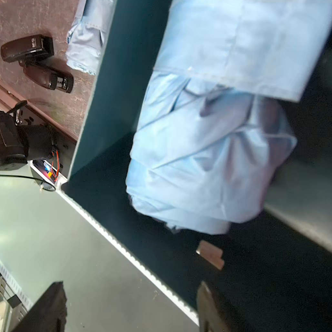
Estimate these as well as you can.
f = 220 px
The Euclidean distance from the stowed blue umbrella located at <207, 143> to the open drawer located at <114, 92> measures 64 mm.
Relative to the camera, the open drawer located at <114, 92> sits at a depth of 126 mm.
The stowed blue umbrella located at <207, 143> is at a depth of 95 mm.
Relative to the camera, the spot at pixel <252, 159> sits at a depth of 99 mm.
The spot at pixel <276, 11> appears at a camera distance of 83 mm.
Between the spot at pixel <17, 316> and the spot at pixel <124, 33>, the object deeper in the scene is the spot at pixel <17, 316>.
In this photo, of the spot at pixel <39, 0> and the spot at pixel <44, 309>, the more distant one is the spot at pixel <39, 0>.
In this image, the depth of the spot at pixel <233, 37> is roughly 88 mm.
